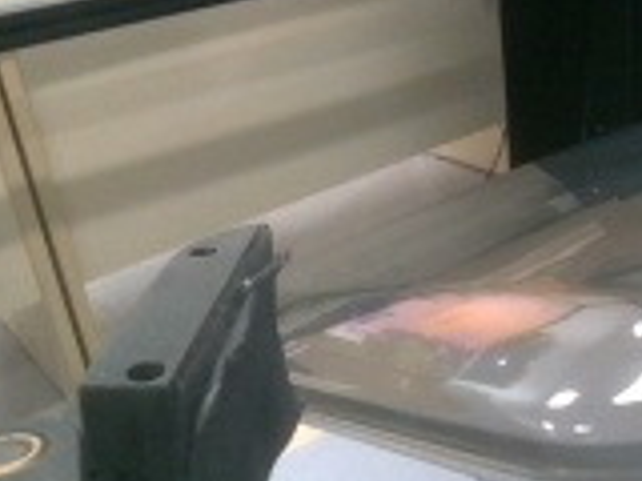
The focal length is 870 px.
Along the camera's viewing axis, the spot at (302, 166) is 5.3 ft out.
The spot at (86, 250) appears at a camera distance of 4.8 ft.
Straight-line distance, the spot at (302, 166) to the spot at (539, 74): 1.6 ft.
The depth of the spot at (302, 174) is 5.3 ft.
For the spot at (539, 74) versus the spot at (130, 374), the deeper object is the spot at (539, 74).
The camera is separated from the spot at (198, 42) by 4.7 ft.
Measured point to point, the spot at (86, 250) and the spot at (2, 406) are 1.1 ft apart.
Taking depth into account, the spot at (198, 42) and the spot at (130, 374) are 4.7 ft apart.
